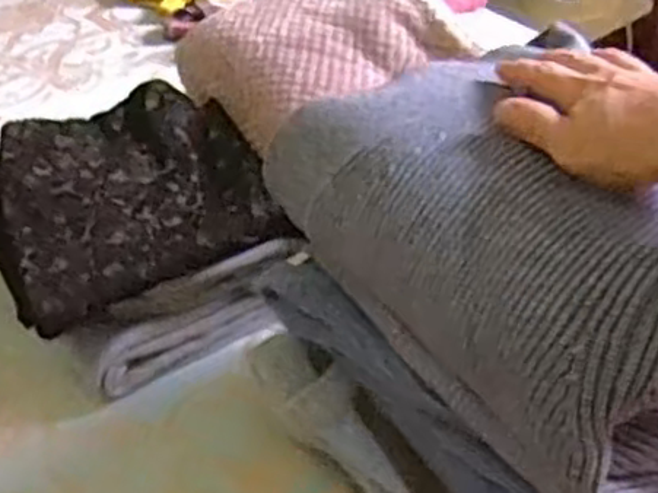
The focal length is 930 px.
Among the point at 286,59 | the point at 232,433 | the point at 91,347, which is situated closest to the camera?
the point at 232,433

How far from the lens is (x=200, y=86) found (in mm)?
934

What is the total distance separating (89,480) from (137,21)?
0.79 metres

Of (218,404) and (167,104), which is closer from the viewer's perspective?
(218,404)

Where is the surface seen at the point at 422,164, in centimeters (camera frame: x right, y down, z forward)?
(5.4, -4.8, 54.0)

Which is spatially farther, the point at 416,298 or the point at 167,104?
the point at 167,104

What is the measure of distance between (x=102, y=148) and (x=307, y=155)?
1.050ft

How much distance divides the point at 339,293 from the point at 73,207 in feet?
0.95

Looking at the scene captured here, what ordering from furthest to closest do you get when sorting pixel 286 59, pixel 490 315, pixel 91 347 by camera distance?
pixel 286 59 → pixel 91 347 → pixel 490 315

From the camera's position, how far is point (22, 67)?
1.26m

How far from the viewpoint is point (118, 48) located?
1.27 m

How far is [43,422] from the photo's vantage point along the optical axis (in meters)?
0.76

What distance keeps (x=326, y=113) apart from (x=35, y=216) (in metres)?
0.30

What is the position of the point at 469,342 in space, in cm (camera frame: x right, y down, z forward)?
(7.2, 4.9, 47.9)

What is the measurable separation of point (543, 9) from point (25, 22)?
1.52m

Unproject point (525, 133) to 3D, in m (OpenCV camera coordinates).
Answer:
(0.110, -0.063, 0.522)

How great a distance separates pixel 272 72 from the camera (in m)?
0.87

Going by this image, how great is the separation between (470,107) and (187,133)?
0.37 m

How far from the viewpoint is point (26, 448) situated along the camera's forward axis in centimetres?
74.6

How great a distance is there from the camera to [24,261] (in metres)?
0.74

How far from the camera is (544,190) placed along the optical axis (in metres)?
0.51

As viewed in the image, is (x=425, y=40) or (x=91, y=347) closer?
(x=91, y=347)

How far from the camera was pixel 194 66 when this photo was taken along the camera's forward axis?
0.95m
